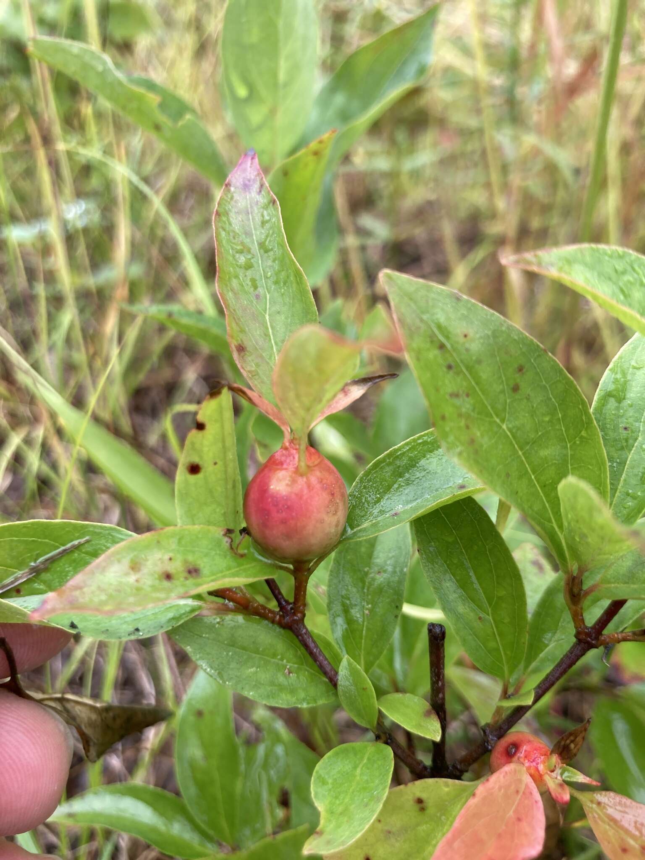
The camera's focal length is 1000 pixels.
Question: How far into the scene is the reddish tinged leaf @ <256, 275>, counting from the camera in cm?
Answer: 13.5

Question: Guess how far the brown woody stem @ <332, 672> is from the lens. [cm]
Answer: 14.4

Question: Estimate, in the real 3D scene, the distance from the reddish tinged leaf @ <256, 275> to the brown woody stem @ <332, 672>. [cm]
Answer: 5.7

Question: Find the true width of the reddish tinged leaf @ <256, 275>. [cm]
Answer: 1.1

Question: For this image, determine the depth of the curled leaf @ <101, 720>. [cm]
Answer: 16.4

